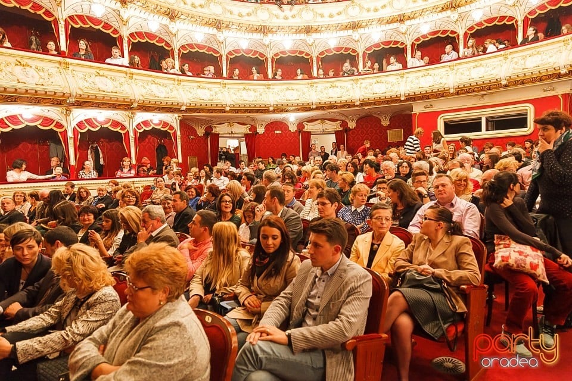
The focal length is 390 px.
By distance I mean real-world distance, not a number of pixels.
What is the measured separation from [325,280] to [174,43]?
12761mm

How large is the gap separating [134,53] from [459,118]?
10427mm

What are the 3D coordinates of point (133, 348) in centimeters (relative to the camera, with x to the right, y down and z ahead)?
(-57, 59, 145)

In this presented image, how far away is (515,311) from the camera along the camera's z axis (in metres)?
2.46

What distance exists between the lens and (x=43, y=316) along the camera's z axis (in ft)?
6.98

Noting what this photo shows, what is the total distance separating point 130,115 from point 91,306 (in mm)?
10202

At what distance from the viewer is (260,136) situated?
1470 centimetres

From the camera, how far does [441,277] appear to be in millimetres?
2307

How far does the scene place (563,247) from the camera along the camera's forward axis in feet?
9.02

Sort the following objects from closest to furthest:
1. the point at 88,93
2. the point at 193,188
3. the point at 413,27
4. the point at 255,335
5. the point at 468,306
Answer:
the point at 255,335, the point at 468,306, the point at 193,188, the point at 88,93, the point at 413,27

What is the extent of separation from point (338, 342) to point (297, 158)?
10.2 meters

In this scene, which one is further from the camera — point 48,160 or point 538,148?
point 48,160

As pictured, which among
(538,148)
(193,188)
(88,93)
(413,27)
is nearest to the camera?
(538,148)

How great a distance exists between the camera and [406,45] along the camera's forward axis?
13461 millimetres

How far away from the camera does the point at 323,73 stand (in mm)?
14906

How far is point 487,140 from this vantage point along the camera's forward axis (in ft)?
36.4

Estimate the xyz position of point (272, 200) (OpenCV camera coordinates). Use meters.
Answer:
(-0.13, 0.09, 3.71)

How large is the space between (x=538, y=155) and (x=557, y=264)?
0.80 metres

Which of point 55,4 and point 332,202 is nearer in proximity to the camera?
point 332,202

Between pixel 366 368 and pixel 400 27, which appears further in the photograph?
pixel 400 27

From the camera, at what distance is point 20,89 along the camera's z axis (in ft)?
28.1

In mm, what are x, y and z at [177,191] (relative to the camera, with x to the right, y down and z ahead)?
(-1298, 18, 4648)

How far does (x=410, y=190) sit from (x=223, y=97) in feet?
32.3
